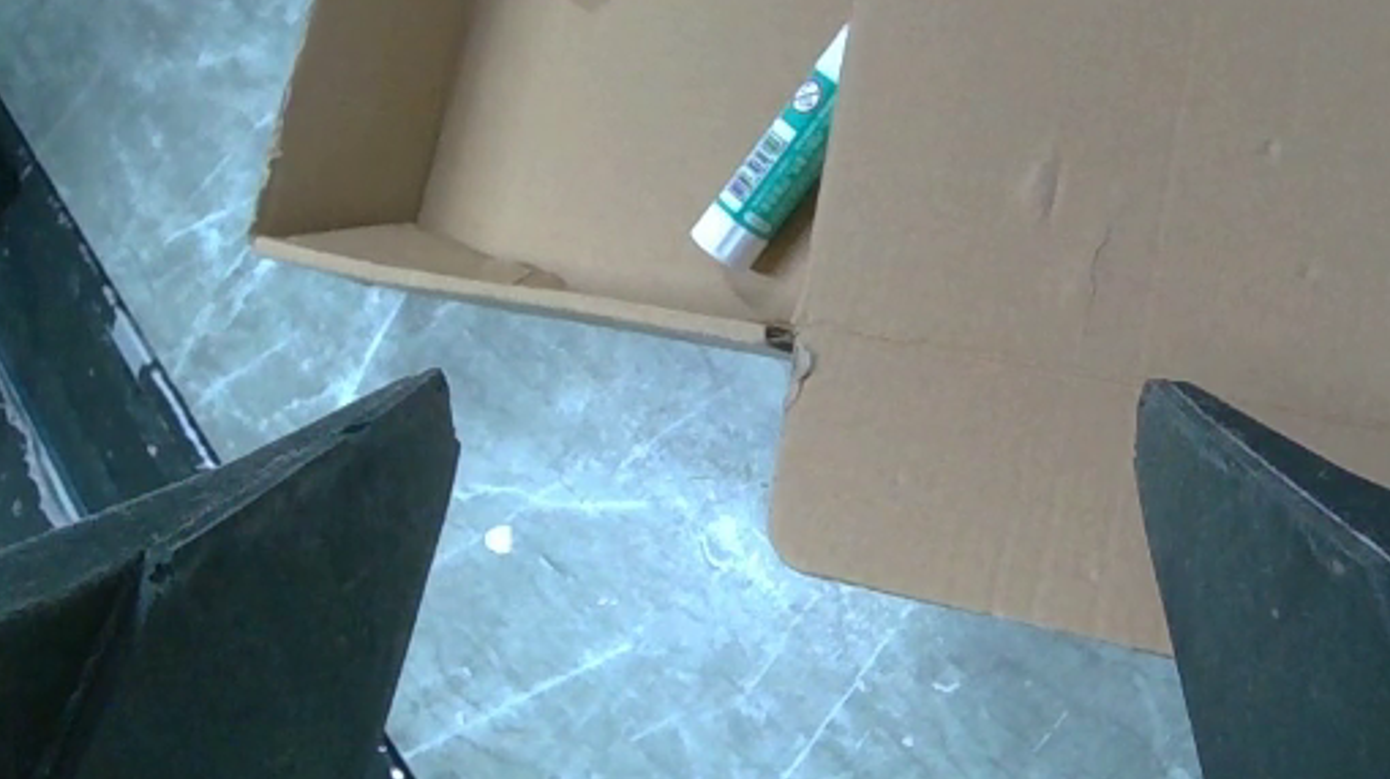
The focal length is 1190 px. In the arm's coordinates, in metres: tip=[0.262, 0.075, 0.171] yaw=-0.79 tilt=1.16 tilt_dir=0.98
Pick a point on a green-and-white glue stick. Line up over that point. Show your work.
Green-and-white glue stick: pixel (734, 232)
Where the gripper would land: (1027, 465)
Gap right in the image ~ -0.095 m
Gap up in the image ~ 0.070 m
Image right, in the arm's axes = (cos(yaw), sin(yaw)) = (cos(-0.79), sin(-0.79)) = (0.704, -0.710)
Image up, in the arm's axes = (-sin(yaw), cos(yaw)) = (0.710, 0.704)
Move = gap right * image right + gap up * image up = -0.095 * (0.704, -0.710) + 0.070 * (0.710, 0.704) = (-0.017, 0.117) m
Target = tip + move = (0.262, 0.075) + (-0.017, 0.117) = (0.245, 0.192) m
Length of the move = sqrt((-0.017)**2 + 0.117**2) = 0.118 m
Lined up to begin with (within 0.02 m)? 0.118 >= 0.02, so no
